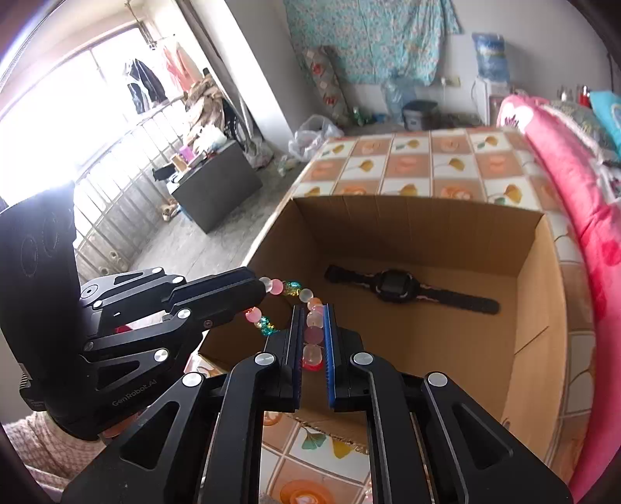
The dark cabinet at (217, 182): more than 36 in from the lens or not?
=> yes
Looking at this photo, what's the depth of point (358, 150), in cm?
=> It's 55 cm away.
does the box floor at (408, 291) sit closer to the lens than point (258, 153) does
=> yes
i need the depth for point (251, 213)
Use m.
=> Roughly 1.48 m from the viewpoint.
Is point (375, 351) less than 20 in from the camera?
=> yes
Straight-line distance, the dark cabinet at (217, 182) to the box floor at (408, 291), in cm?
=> That's roughly 147 cm.
